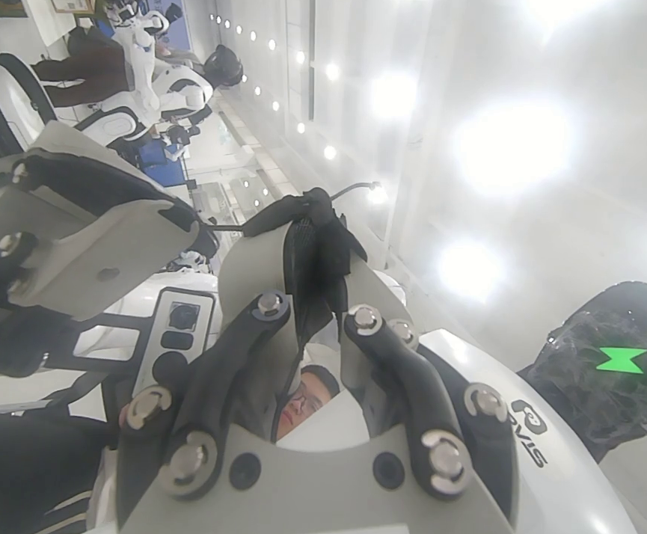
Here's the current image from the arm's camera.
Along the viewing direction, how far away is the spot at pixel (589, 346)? 0.45 metres
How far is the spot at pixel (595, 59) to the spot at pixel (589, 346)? 4.65 metres
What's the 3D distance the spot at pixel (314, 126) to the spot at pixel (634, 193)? 5.58 metres
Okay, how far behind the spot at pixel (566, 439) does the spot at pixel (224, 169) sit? 6.83 metres
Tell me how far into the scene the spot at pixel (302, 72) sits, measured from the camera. 6.74 metres
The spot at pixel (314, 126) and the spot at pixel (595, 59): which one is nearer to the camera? the spot at pixel (595, 59)
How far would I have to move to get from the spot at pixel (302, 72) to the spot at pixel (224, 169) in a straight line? 2.69 metres
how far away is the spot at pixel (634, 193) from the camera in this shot 3.58 metres
